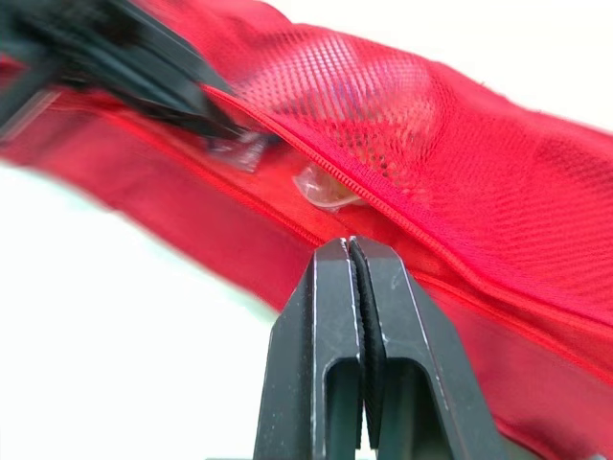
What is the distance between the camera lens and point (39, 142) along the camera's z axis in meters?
0.160

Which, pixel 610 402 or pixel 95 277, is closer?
pixel 610 402

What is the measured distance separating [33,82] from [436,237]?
0.526ft

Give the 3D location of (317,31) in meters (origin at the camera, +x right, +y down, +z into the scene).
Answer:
(0.006, -0.104, 0.194)

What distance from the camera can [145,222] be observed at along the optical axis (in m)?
0.160

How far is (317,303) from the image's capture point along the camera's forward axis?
6.6 centimetres

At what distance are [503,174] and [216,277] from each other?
12.6 centimetres

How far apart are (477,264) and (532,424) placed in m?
0.050

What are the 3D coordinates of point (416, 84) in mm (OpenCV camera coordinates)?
(51, -68, 174)

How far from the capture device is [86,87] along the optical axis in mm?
157

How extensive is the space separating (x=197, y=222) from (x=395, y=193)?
8.3 cm

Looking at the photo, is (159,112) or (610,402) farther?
(159,112)

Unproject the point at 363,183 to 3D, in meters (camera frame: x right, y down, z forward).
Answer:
(0.019, -0.016, 0.128)

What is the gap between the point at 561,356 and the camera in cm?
11.4

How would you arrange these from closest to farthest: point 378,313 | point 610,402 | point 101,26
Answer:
point 378,313 → point 610,402 → point 101,26

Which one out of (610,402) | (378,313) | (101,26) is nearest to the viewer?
(378,313)

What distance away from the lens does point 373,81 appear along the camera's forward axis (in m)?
0.170

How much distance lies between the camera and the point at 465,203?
0.144m

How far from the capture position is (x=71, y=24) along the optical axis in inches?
5.30

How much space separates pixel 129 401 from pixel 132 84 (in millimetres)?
118

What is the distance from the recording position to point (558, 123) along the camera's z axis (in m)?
0.182

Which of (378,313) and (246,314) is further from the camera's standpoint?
(246,314)

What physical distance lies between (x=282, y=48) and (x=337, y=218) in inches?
3.76
